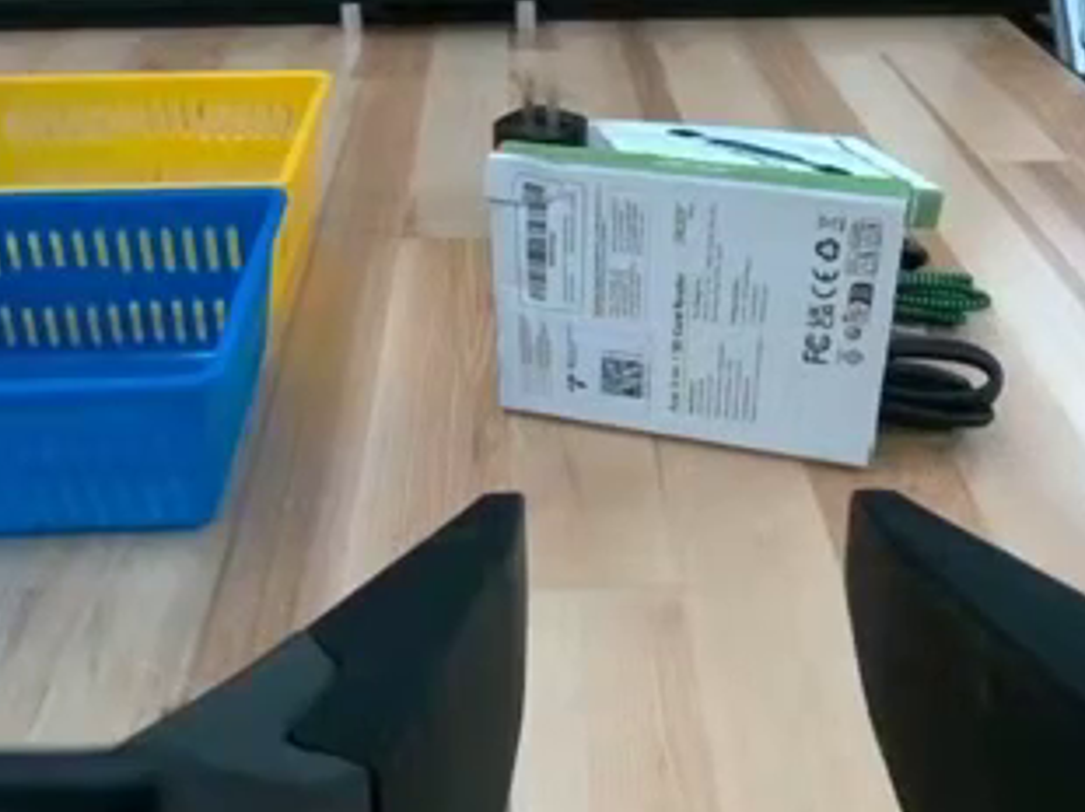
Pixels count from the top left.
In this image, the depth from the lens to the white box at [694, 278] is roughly 32.4cm.
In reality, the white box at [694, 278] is 11.6cm wide.
